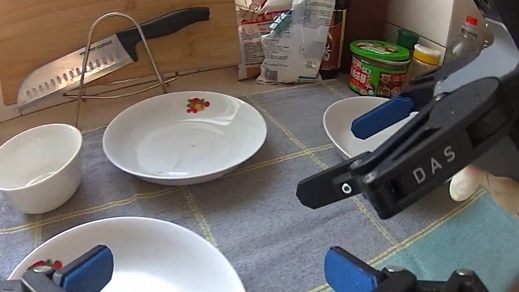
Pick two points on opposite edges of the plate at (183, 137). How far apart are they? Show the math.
True size: about 17.7 cm
Edge pixels: (103, 138), (265, 138)
Size in pixels = 265 - 103 = 162 px
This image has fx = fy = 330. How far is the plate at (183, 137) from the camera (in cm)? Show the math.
Depth = focal length * true size / size in pixels = 330 * 17.7 / 162 = 36.1 cm
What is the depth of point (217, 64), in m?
0.451
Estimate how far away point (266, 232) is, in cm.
27.6
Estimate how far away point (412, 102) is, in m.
0.211
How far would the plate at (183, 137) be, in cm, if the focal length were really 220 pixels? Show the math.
Depth = focal length * true size / size in pixels = 220 * 17.7 / 162 = 24.0 cm
